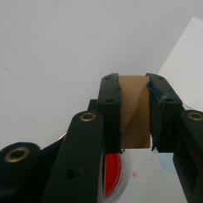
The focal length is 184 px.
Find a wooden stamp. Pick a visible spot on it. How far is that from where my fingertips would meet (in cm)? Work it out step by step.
Where the fingertips would meet: at (130, 93), depth ≈ 10.8 cm
Wooden stamp: at (134, 111), depth ≈ 10.2 cm
Forward = object depth − fingertip depth = 10.2 − 10.8 = -0.6 cm
Right of the fingertips ≈ 0.2 cm
Down from the fingertips ≈ 1.0 cm
Distance = √(forward² + right² + down²) = √((-0.6)² + 0.2² + 1.0²) = 1.2 cm
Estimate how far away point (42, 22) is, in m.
0.26
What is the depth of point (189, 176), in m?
0.07
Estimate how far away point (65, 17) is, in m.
0.26
